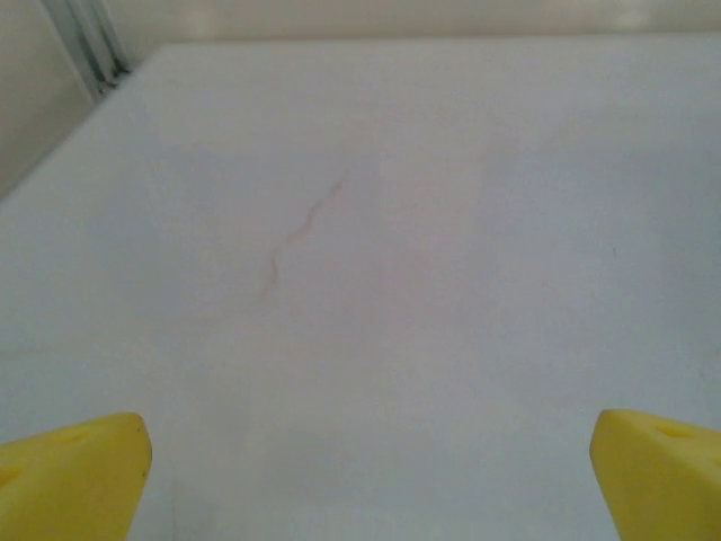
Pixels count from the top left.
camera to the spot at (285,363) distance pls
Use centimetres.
17.7 cm
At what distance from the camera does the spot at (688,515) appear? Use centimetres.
6.7 cm
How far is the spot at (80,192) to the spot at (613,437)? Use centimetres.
29.6 cm
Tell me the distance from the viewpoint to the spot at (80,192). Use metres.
0.267 m
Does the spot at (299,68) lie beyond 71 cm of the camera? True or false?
false
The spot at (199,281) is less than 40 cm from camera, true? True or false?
true
